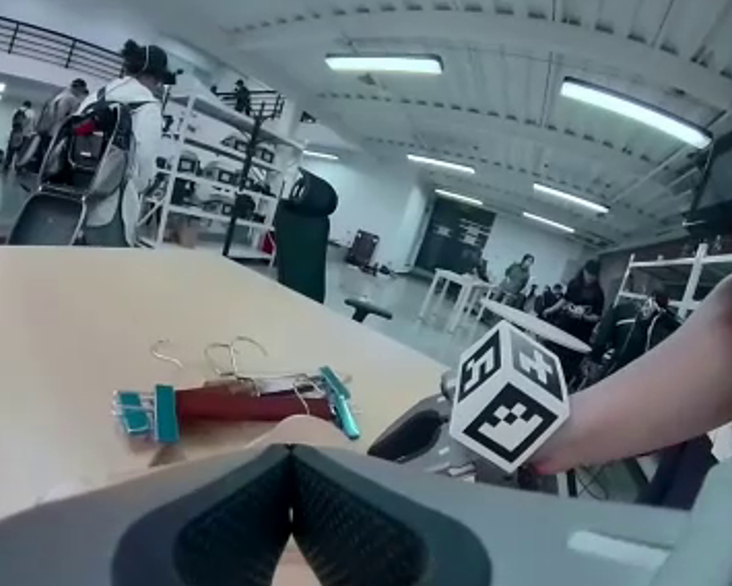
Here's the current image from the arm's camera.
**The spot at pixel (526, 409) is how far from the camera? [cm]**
I'd estimate 21.1 cm.

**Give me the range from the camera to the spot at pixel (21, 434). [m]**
Approximately 0.153 m.

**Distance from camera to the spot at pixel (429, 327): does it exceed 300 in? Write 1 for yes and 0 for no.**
0

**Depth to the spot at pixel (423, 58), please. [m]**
About 2.335 m from the camera.

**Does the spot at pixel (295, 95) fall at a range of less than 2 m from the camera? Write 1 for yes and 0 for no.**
0

